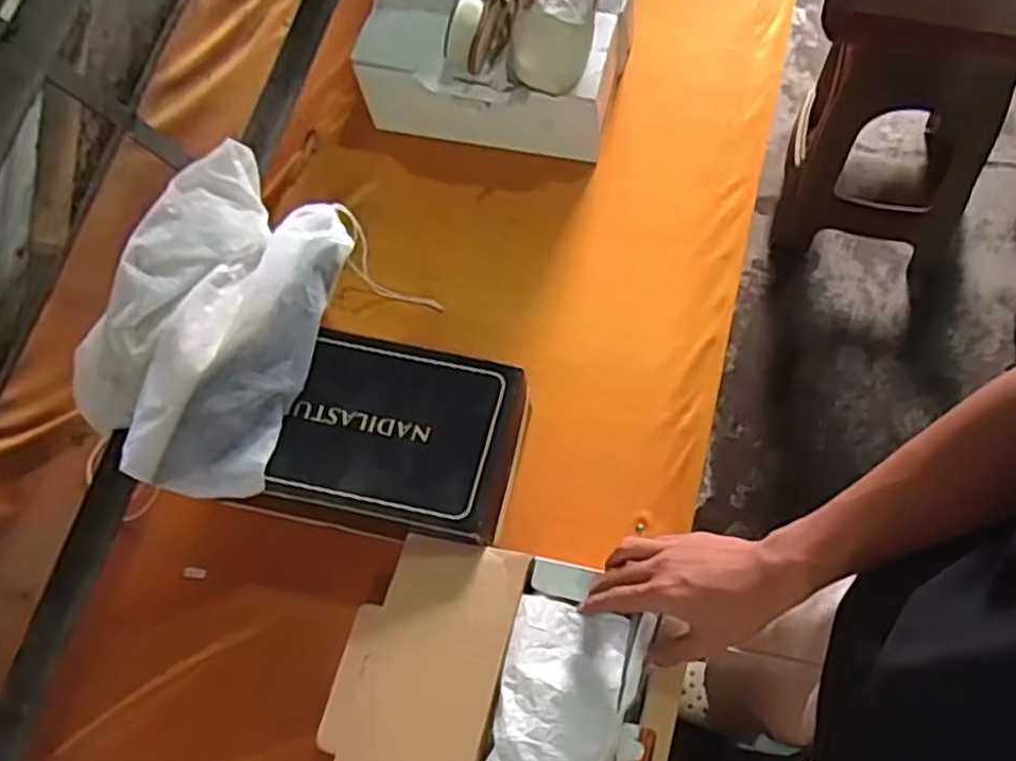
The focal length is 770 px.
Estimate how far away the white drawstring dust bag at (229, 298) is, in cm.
66.8
